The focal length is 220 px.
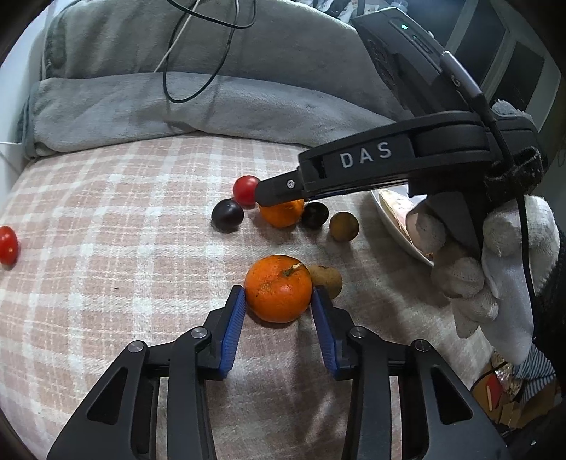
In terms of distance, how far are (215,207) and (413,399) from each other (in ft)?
0.531

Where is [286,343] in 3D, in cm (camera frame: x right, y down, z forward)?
(0.5, 6.7, 12.2)

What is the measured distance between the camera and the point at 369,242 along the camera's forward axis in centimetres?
20.8

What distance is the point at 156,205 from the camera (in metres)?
0.156

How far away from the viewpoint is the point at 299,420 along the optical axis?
0.300 feet

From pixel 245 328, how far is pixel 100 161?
0.715ft

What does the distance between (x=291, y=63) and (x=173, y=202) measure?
242mm

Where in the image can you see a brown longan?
[325, 280]

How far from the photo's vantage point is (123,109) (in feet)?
0.560

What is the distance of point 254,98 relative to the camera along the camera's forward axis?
221 millimetres

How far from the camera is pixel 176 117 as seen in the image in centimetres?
20.5

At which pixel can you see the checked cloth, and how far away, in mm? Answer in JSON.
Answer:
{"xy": [106, 248], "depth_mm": 119}

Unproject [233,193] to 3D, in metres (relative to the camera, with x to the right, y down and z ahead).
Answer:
(-0.038, -0.035, 0.177)

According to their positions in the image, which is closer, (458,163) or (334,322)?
(458,163)

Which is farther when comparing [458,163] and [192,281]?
[192,281]

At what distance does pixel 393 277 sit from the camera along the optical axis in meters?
0.187

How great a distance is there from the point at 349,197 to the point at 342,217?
7.8 centimetres

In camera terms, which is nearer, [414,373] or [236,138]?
[414,373]

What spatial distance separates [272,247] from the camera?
0.549 ft
